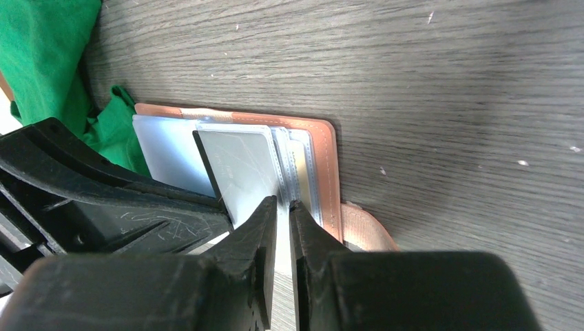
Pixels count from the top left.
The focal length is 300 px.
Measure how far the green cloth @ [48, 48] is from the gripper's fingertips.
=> 182 mm
